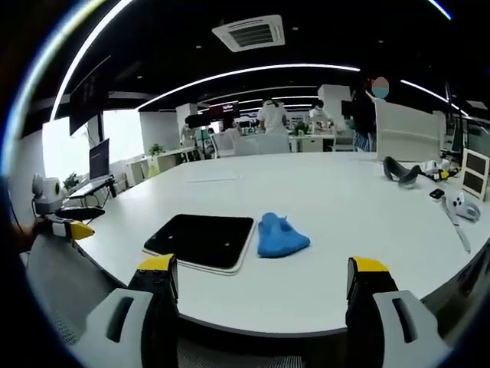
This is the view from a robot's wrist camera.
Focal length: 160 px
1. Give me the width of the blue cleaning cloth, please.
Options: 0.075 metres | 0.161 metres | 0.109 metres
0.075 metres
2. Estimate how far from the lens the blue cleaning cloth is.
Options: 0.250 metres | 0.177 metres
0.250 metres
